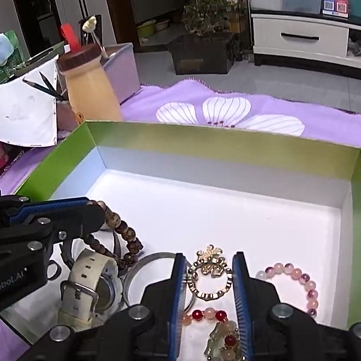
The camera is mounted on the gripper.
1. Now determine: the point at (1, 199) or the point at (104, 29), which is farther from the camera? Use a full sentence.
Comparing how far the point at (1, 199) and the point at (104, 29) are from the camera, the farther is the point at (104, 29).
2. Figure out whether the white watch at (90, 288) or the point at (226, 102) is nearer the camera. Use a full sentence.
Looking at the point at (226, 102) and the white watch at (90, 288), the camera sits closer to the white watch at (90, 288).
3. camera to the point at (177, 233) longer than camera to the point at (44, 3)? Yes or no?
No.
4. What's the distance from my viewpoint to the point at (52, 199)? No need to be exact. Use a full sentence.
In camera coordinates, the point at (52, 199) has a depth of 25 cm.
